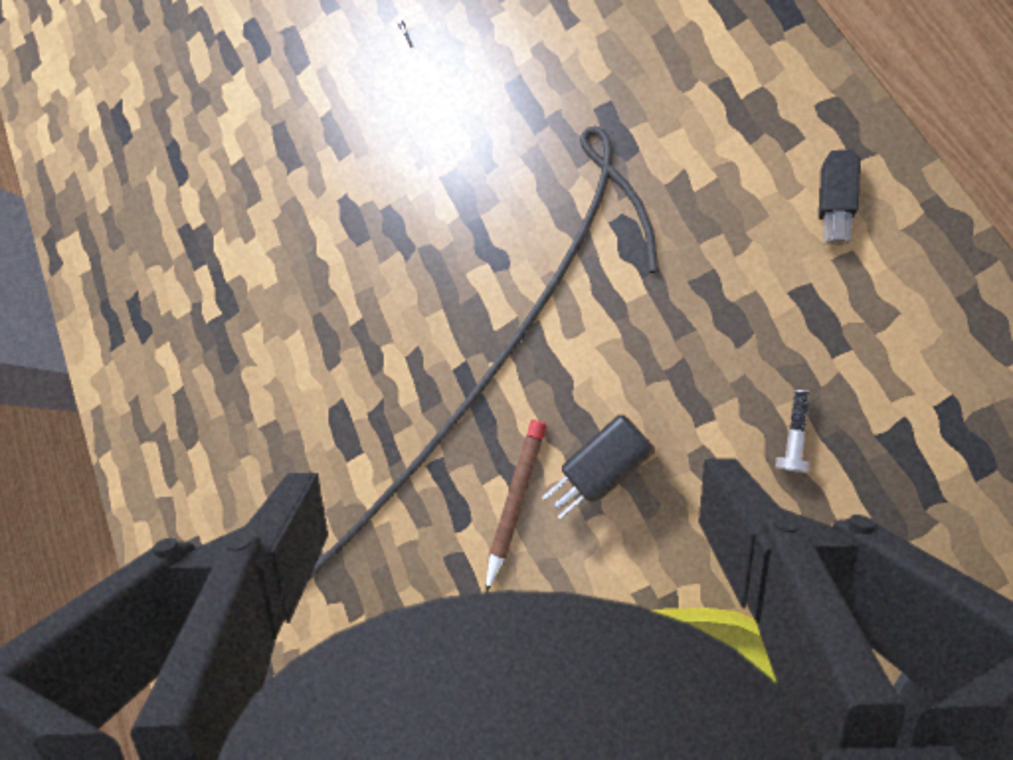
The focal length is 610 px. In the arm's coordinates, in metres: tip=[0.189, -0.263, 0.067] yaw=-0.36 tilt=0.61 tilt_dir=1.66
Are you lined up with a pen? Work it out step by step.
Pen: pixel (515, 497)
Where the gripper would land if lowered vertically: (603, 486)
Error right in the picture ≈ -0.053 m
Error up in the picture ≈ -0.005 m
Picture right, in the arm's axes = (cos(yaw), sin(yaw)) = (cos(-0.36), sin(-0.36)) = (0.936, -0.352)
Picture up, in the arm's axes = (-sin(yaw), cos(yaw)) = (0.352, 0.936)
Move = error right × picture right + error up × picture up = -0.053 × (0.936, -0.352) + (-0.005) × (0.352, 0.936) = (-0.051, 0.014) m
Target = tip + move = (0.189, -0.263) + (-0.051, 0.014) = (0.138, -0.249) m
Distance to move = √((-0.051)² + 0.014²) = 0.053 m
Lined up (within 0.02 m)? 0.053 ≥ 0.02, so no
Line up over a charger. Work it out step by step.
Charger: pixel (604, 462)
Where the gripper would land if lowered vertically: (603, 486)
Error right in the picture ≈ 0.001 m
Error up in the picture ≈ 0.012 m
Picture right, in the arm's axes = (cos(yaw), sin(yaw)) = (cos(-0.36), sin(-0.36)) = (0.936, -0.352)
Picture up, in the arm's axes = (-sin(yaw), cos(yaw)) = (0.352, 0.936)
Move = error right × picture right + error up × picture up = 0.001 × (0.936, -0.352) + 0.012 × (0.352, 0.936) = (0.005, 0.011) m
Target = tip + move = (0.189, -0.263) + (0.005, 0.011) = (0.194, -0.252) m
Distance to move = √(0.005² + 0.011²) = 0.012 m
Lined up already (within 0.02 m)? 0.012 < 0.02, so yes
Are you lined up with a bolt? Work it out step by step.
Bolt: pixel (796, 436)
Where the gripper would land if lowered vertically: (603, 486)
Error right in the picture ≈ 0.093 m
Error up in the picture ≈ 0.021 m
Picture right, in the arm's axes = (cos(yaw), sin(yaw)) = (cos(-0.36), sin(-0.36)) = (0.936, -0.352)
Picture up, in the arm's axes = (-sin(yaw), cos(yaw)) = (0.352, 0.936)
Move = error right × picture right + error up × picture up = 0.093 × (0.936, -0.352) + 0.021 × (0.352, 0.936) = (0.094, -0.013) m
Target = tip + move = (0.189, -0.263) + (0.094, -0.013) = (0.283, -0.276) m
Distance to move = √(0.094² + (-0.013)²) = 0.095 m
Lined up (within 0.02 m)? 0.095 ≥ 0.02, so no
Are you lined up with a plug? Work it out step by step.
Plug: pixel (839, 194)
Where the gripper would land if lowered vertically: (603, 486)
Error right in the picture ≈ 0.124 m
Error up in the picture ≈ 0.141 m
Picture right, in the arm's axes = (cos(yaw), sin(yaw)) = (cos(-0.36), sin(-0.36)) = (0.936, -0.352)
Picture up, in the arm's axes = (-sin(yaw), cos(yaw)) = (0.352, 0.936)
Move = error right × picture right + error up × picture up = 0.124 × (0.936, -0.352) + 0.141 × (0.352, 0.936) = (0.166, 0.088) m
Target = tip + move = (0.189, -0.263) + (0.166, 0.088) = (0.355, -0.175) m
Distance to move = √(0.166² + 0.088²) = 0.188 m
Lined up (within 0.02 m)? 0.188 ≥ 0.02, so no
